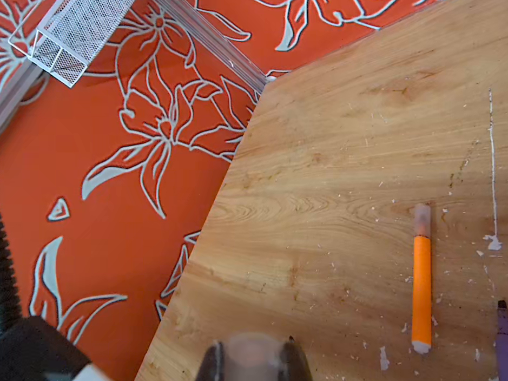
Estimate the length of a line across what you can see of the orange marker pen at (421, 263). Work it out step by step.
Real size ≈ 13.4 cm
Edge pixels: (421, 204), (421, 353)
Size in pixels = 353 - 204 = 149 px
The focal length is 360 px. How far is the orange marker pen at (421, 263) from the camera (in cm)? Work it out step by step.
Depth = focal length * real size / size in pixels = 360 * 13.4 / 149 = 32.4 cm
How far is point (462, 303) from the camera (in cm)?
31.3
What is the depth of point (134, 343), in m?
0.72
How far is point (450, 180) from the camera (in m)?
0.38
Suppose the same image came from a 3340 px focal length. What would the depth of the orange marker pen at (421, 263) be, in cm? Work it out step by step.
Depth = focal length * real size / size in pixels = 3340 * 13.4 / 149 = 300.4 cm
